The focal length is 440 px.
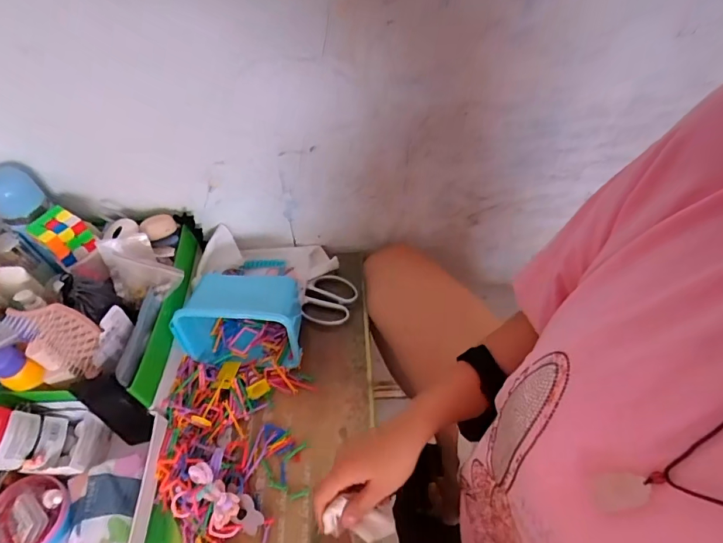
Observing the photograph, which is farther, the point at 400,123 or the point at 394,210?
the point at 394,210

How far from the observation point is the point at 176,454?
57.7cm

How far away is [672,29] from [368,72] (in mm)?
352

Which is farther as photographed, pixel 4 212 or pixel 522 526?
pixel 4 212

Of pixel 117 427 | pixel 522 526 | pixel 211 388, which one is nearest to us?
pixel 522 526

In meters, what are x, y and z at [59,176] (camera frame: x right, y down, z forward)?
(-0.503, -0.158, 0.730)

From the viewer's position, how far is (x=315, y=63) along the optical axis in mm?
527

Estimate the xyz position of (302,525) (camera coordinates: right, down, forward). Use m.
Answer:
(-0.074, 0.315, 0.545)

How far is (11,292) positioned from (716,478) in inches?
28.68

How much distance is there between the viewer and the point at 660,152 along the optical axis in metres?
0.250

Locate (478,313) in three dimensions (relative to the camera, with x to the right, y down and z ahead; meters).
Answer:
(0.191, 0.068, 0.713)

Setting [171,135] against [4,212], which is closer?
[4,212]

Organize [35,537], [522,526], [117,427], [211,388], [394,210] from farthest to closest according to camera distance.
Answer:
[394,210], [211,388], [117,427], [35,537], [522,526]

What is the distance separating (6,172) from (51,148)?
0.125 meters

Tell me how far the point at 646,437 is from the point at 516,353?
0.764ft

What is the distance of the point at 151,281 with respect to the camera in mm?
603

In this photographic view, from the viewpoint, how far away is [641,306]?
232 millimetres

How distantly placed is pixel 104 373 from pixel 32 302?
14.3 cm

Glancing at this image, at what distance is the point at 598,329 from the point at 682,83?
0.490 meters

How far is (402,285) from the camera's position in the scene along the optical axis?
2.328ft

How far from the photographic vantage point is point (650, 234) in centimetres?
24.3

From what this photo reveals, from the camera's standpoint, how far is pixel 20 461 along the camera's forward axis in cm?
51.0

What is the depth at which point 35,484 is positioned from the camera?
53.7 centimetres
